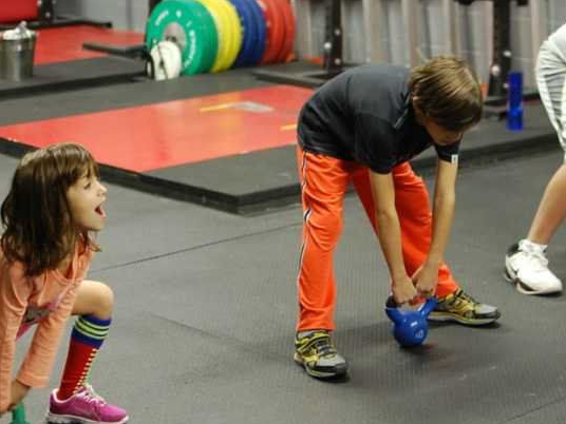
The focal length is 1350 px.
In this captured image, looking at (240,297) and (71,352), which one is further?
(240,297)

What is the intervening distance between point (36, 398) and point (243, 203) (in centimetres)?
188

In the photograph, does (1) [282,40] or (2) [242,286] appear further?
(1) [282,40]

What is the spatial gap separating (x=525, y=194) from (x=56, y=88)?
3141 mm

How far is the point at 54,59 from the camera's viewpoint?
834 centimetres

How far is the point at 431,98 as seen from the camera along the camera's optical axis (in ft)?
10.3

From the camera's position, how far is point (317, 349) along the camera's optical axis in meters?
3.43

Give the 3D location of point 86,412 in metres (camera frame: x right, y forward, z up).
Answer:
(-0.44, 3.08, -0.45)

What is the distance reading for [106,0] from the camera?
9730mm

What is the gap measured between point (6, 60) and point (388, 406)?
4842 mm

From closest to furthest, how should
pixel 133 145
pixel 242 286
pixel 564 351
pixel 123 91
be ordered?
pixel 564 351, pixel 242 286, pixel 133 145, pixel 123 91

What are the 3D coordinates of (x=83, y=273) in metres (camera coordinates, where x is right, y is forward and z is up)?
(-0.41, 2.85, -0.13)

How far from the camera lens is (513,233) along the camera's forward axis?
4733mm

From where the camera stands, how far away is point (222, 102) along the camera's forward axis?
7.00 metres

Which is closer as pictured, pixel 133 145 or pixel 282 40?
pixel 133 145

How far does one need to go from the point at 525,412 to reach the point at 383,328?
2.33ft

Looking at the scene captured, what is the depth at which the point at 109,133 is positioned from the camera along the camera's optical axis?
6277mm

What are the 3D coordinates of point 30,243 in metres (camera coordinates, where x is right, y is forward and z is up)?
(-0.50, 2.69, -0.06)

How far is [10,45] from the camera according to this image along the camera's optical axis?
24.5 feet

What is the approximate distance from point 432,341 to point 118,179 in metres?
2.22

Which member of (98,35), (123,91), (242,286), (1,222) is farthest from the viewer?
(98,35)

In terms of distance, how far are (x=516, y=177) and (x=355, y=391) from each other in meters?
2.44

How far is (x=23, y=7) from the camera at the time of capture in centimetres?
975
